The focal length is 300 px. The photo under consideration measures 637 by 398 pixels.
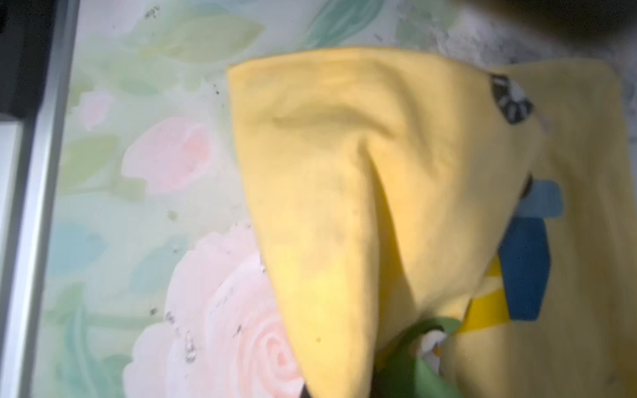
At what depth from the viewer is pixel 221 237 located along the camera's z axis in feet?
0.457

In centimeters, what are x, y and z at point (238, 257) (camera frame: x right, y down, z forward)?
(-3.5, 2.4, 13.7)

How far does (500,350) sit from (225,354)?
112 mm

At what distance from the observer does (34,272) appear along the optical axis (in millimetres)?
149

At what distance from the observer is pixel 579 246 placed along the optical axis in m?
0.119

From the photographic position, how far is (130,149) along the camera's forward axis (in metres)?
0.151

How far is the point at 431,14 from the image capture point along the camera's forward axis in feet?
0.461

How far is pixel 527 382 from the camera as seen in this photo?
0.115 m

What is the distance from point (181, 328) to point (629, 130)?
0.210m

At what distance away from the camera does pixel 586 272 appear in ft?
0.388

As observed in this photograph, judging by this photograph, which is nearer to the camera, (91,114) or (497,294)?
(497,294)

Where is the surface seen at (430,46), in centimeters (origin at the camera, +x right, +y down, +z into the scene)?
(5.3, -6.7, 13.8)

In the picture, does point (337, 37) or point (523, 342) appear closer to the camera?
point (523, 342)

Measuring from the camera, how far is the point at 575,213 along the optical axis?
0.395 feet

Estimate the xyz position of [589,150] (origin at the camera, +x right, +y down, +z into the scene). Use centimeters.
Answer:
(11.5, -1.9, 12.2)

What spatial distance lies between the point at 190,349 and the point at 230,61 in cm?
12.5

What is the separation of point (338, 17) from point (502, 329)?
14.7cm

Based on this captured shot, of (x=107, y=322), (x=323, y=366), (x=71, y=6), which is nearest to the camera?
(x=323, y=366)

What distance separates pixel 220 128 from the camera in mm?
146

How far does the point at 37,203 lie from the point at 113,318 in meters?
0.066

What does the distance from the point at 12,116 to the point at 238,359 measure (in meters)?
0.154

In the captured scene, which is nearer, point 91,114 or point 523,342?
point 523,342

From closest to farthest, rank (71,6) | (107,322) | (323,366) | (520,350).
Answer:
(323,366)
(520,350)
(107,322)
(71,6)
